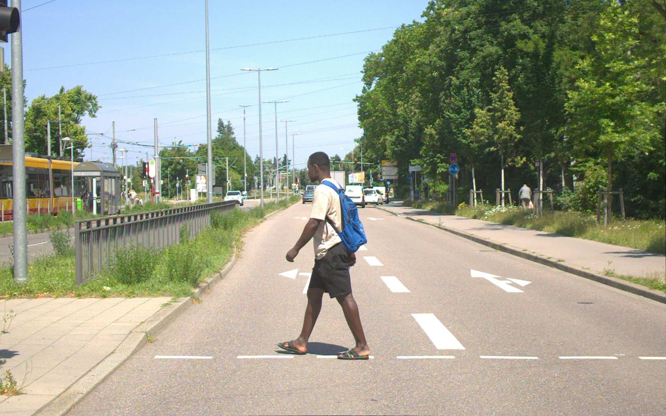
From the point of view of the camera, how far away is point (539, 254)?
25.3m

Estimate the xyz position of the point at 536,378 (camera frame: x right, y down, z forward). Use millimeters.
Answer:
(1630, 1378, 9430)

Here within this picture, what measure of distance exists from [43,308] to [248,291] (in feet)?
13.2

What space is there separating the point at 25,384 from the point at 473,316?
655 centimetres

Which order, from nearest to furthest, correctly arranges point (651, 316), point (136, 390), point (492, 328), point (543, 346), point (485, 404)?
point (485, 404) < point (136, 390) < point (543, 346) < point (492, 328) < point (651, 316)

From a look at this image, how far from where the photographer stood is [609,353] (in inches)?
428

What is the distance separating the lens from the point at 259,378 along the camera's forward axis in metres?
9.32

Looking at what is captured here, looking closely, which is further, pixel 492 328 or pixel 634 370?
pixel 492 328

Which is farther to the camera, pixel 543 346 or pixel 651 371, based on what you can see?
pixel 543 346

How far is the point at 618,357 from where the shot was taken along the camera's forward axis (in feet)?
35.0

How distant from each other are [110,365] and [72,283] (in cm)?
631

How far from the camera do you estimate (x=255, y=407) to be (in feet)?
26.7

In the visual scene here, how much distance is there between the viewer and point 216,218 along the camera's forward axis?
34.0 m

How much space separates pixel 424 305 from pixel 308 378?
5.95 metres

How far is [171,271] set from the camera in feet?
54.8

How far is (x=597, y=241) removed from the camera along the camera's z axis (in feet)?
97.1

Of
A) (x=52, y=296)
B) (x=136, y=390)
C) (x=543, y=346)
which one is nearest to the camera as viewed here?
(x=136, y=390)

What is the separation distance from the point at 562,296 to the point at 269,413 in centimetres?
927

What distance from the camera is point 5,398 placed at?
819 centimetres

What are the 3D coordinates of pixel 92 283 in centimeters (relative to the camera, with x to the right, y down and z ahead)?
(-315, 105, 1572)

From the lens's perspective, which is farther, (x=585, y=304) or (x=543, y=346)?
(x=585, y=304)

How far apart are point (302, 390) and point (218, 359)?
173cm

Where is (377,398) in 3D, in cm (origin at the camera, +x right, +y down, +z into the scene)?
(33, 137, 842)
